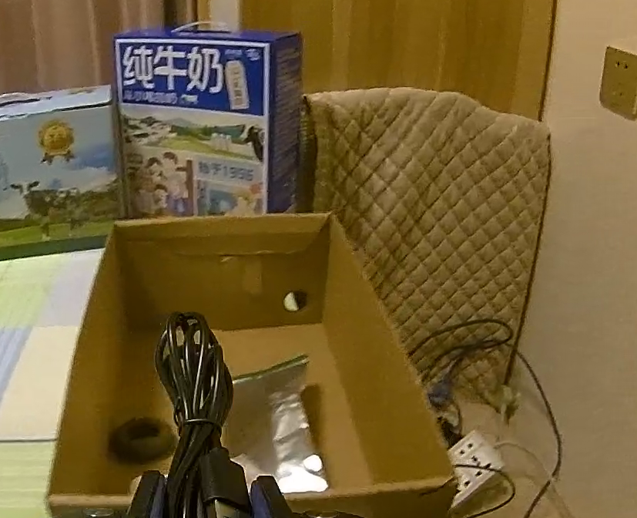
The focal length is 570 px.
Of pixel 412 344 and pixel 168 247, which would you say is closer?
pixel 168 247

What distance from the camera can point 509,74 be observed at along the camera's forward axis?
891 millimetres

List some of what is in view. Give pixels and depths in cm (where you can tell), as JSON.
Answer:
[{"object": "black ring", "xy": [138, 439]}, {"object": "coiled black USB cable", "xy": [193, 388]}, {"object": "silver zip bag", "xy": [283, 427], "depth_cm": 41.1}, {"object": "padded chair", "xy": [429, 203], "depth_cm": 89.1}]

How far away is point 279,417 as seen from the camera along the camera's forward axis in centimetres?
42.2

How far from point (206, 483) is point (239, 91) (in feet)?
1.967

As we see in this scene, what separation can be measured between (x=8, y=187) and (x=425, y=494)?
63.6 centimetres

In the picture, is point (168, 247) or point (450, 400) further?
point (450, 400)

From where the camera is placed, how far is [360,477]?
44.3 cm

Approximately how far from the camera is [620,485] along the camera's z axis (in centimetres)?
73.2

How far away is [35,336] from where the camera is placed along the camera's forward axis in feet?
1.875

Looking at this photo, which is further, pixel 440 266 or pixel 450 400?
pixel 450 400

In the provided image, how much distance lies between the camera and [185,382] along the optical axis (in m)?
0.155

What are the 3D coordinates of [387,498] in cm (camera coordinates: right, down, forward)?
(3.9, 12.0, 27.7)

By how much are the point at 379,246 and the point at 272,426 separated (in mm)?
510

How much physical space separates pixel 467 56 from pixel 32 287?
0.722 meters

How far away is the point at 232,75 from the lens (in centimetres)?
66.2

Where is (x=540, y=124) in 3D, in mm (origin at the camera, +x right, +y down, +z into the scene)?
(381, -235, 917)

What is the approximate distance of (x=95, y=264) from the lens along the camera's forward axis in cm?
71.5
